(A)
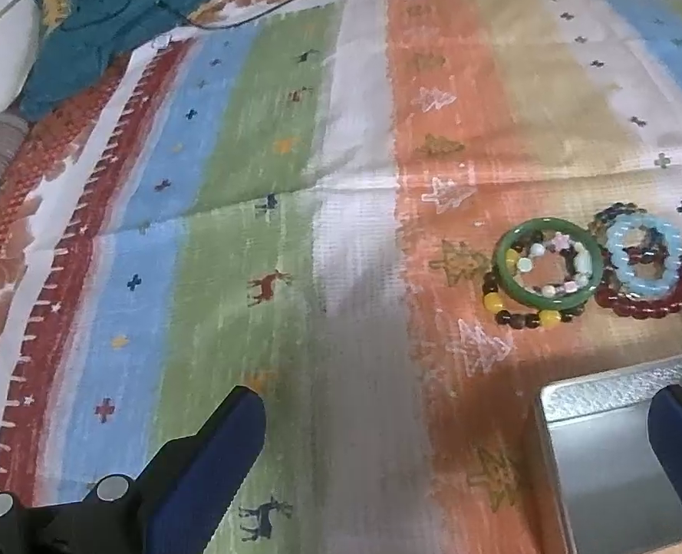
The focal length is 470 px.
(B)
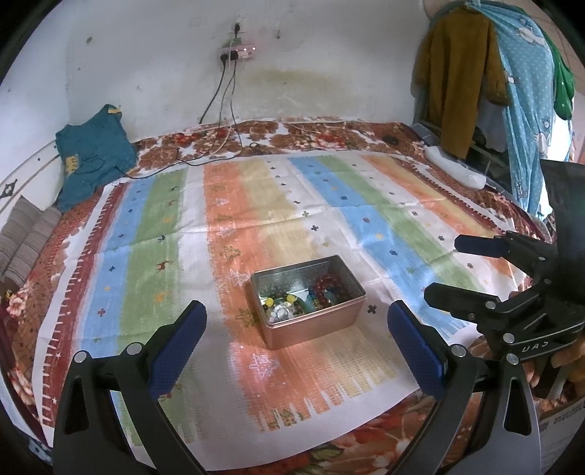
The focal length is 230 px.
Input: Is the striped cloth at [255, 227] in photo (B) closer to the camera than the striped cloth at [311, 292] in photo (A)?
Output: no
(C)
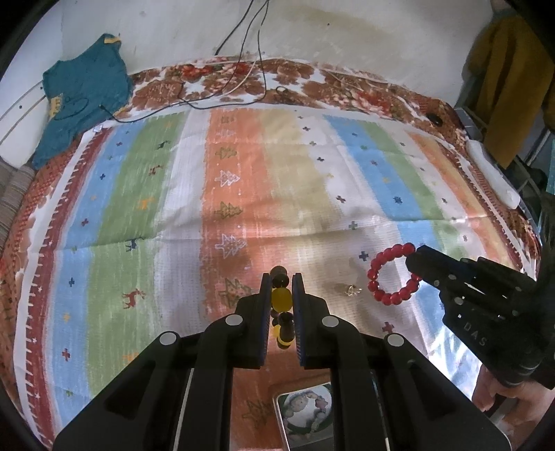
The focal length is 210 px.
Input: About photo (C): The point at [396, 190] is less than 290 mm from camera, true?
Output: no
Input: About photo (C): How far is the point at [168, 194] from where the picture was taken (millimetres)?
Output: around 312 mm
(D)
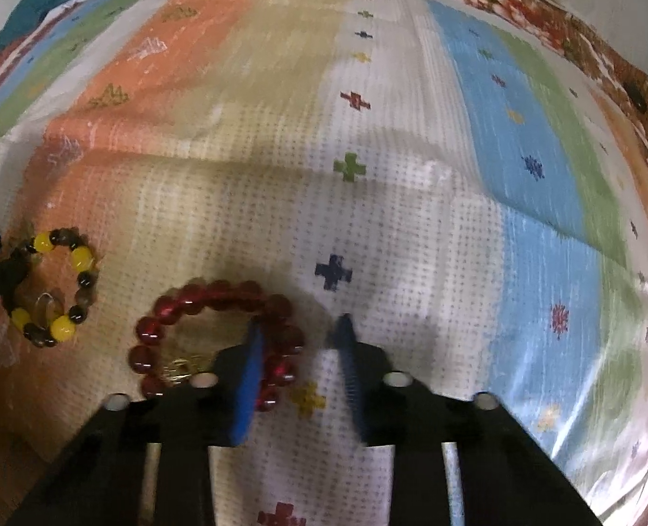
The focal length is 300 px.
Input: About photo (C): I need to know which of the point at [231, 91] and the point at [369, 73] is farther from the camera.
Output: the point at [369, 73]
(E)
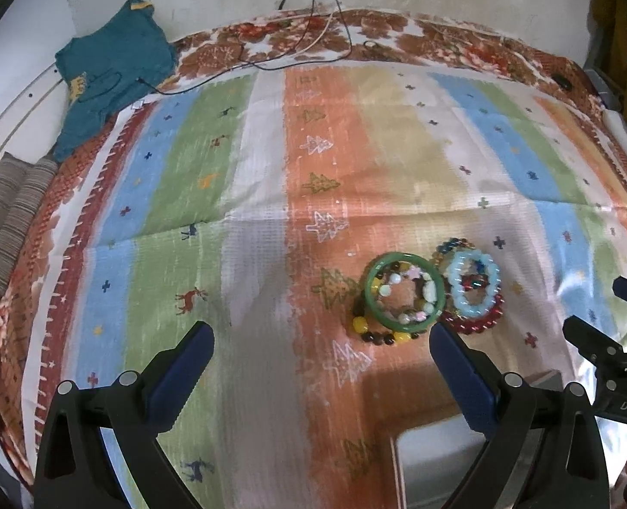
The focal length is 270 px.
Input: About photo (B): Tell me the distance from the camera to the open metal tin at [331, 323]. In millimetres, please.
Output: around 290 mm
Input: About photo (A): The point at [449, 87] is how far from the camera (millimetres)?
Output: around 437 mm
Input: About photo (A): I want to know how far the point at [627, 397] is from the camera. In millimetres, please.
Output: around 217 mm
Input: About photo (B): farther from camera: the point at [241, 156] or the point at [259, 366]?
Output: the point at [241, 156]
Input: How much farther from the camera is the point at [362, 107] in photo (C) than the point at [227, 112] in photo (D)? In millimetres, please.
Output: 497 mm
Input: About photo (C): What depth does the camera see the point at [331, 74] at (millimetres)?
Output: around 678 mm
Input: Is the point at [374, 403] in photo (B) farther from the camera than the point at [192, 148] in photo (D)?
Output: yes
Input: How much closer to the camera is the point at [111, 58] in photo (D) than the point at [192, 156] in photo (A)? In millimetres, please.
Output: 289 mm
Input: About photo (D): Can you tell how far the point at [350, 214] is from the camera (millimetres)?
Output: around 136 mm
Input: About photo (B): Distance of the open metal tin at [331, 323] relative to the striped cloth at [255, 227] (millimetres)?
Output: around 281 mm
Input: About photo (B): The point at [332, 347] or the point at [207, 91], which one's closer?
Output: the point at [332, 347]
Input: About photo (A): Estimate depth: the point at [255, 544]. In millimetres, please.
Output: around 238 mm
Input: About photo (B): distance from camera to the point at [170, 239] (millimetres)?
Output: around 429 mm
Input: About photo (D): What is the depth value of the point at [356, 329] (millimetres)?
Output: around 120 mm
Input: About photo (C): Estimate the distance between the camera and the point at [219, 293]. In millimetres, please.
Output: around 242 mm
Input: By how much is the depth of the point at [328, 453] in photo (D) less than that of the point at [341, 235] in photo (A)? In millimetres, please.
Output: 250 mm
